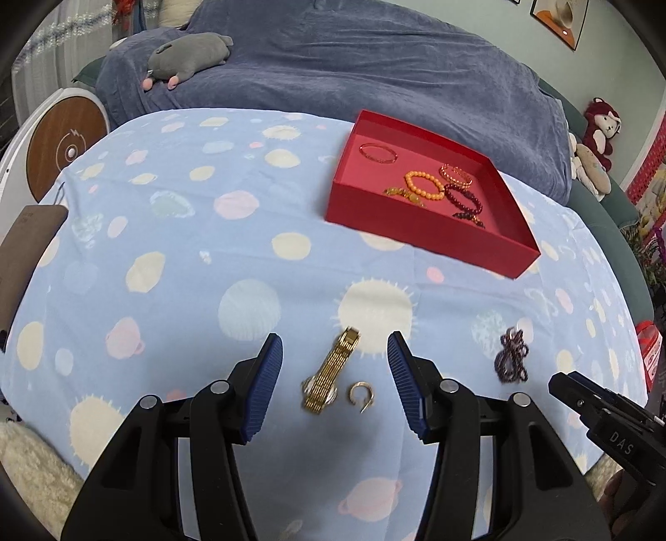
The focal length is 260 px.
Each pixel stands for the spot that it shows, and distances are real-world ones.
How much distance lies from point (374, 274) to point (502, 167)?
0.985m

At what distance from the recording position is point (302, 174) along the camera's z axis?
295mm

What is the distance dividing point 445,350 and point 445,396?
5.25 inches

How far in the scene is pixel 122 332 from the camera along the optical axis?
14.4cm

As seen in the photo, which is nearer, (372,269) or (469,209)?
(372,269)

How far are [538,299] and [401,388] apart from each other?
0.899 ft

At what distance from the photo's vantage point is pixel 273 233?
22.9cm

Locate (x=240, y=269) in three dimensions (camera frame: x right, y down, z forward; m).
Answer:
(-0.075, -0.001, 0.198)

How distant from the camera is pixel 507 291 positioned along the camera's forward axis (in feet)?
0.788

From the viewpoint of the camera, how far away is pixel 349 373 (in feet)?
0.547

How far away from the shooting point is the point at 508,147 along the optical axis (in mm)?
795

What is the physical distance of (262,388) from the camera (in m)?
0.086

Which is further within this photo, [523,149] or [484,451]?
[523,149]

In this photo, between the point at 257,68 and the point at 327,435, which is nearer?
the point at 327,435

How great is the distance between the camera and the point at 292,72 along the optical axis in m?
0.807

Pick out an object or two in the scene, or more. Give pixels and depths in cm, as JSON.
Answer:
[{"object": "gold watch", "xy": [330, 374], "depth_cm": 16.1}]

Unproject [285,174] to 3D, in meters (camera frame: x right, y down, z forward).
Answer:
(-0.058, -0.115, 0.289)

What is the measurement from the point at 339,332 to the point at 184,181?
247 mm
